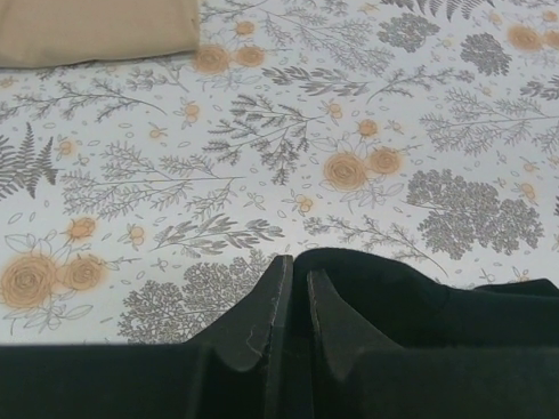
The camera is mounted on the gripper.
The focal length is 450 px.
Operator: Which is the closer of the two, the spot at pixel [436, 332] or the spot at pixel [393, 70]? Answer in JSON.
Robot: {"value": "spot at pixel [436, 332]"}
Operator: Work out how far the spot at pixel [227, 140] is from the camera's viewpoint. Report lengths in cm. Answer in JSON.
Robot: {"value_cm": 41.9}
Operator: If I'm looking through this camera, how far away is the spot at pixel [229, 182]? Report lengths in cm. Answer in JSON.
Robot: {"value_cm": 40.2}
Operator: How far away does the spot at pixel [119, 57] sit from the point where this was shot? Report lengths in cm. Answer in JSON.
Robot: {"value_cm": 44.3}
